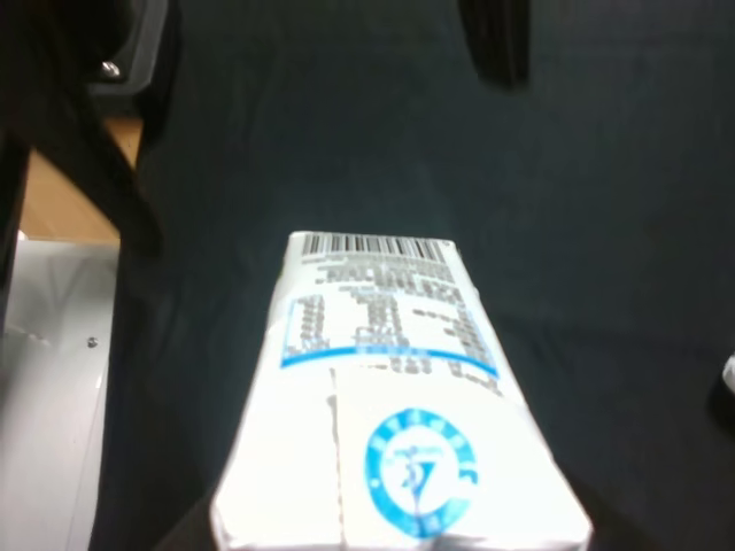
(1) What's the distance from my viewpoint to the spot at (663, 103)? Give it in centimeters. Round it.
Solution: 43
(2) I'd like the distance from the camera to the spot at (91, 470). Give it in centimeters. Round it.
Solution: 52
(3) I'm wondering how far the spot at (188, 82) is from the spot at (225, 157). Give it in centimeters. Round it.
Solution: 6
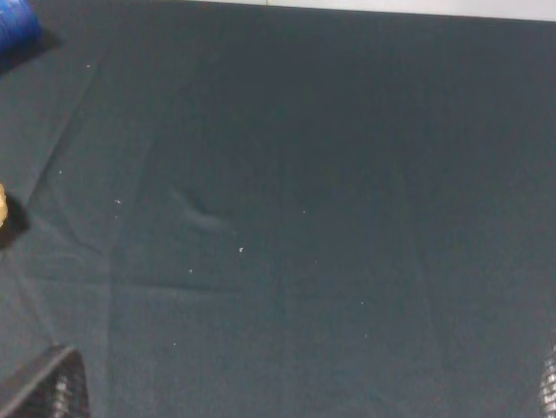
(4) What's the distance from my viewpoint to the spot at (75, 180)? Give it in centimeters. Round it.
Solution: 49
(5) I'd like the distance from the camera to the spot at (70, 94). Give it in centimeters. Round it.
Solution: 56
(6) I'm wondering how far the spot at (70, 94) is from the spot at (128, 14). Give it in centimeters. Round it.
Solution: 14
